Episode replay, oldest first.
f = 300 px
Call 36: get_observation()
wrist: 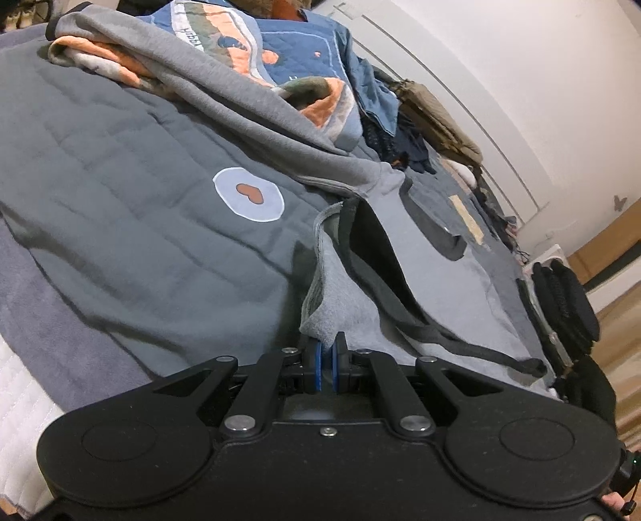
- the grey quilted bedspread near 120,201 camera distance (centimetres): 16
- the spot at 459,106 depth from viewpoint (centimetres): 152
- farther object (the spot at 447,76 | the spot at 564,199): spot at 564,199
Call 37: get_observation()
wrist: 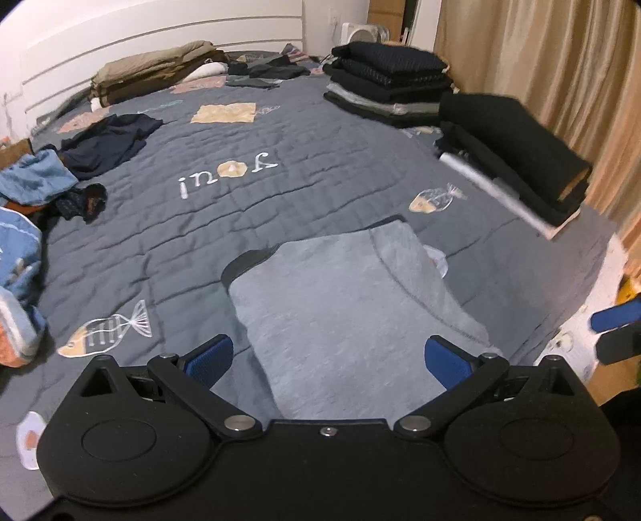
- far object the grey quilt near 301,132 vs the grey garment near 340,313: grey quilt
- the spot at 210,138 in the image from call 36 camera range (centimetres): 25
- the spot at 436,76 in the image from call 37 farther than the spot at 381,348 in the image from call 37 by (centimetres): 44
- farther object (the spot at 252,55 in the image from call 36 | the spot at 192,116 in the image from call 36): spot at 252,55 in the image from call 36
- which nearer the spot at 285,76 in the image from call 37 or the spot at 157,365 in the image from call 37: spot at 157,365 in the image from call 37
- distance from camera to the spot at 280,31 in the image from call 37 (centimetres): 142
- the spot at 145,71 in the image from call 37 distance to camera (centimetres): 94
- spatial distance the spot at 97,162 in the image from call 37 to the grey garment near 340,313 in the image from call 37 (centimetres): 70
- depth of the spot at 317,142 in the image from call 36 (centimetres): 30
